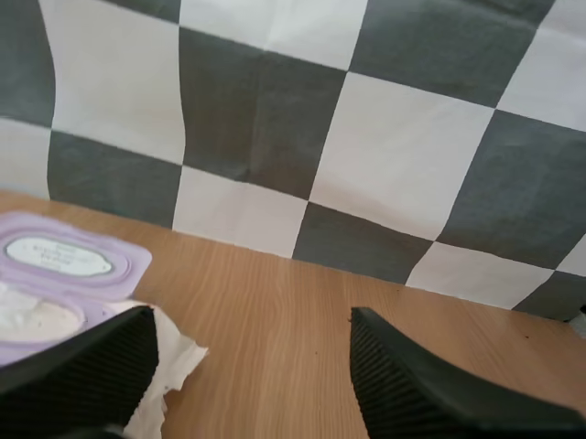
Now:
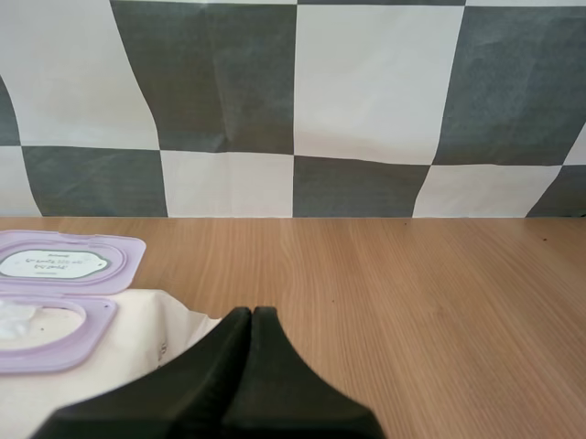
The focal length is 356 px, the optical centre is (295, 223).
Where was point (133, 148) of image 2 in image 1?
[157, 157]
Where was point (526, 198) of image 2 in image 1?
[516, 292]
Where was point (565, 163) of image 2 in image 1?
[558, 268]
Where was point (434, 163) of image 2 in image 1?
[438, 240]
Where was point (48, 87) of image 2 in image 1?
[96, 83]
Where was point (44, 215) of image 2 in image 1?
[52, 199]
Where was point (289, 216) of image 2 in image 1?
[289, 256]
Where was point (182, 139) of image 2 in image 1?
[207, 161]
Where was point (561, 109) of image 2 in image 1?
[563, 219]
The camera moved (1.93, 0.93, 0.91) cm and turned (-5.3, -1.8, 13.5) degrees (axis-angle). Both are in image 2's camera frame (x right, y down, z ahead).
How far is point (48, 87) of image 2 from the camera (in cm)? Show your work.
In image 1: (96, 83)
Lens distortion: small
With the camera's turn undone = (96, 83) rotated by (5.3, 1.8, -13.5) degrees = (72, 98)
Disparity in x = 72 − 48 = 24 px
Pixels from centre = 72 − 295 = -223 px
Depth = (focal length × move right − pixels from centre × move ahead) ÷ disparity = (356 × 1.93 − (-223) × 0.91) ÷ 24 = (687.08 − (-202.93)) ÷ 24 = 890.01 ÷ 24 = 37.1 cm
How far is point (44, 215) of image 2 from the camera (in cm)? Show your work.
In image 1: (52, 199)
Lens distortion: small
With the camera's turn undone = (52, 199) rotated by (5.3, 1.8, -13.5) degrees = (65, 222)
Disparity in x = 65 − 44 = 21 px
Pixels from centre = 65 − 295 = -230 px
Depth = (focal length × move right − pixels from centre × move ahead) ÷ disparity = (356 × 1.93 − (-230) × 0.91) ÷ 21 = (687.08 − (-209.3)) ÷ 21 = 896.38 ÷ 21 = 42.7 cm
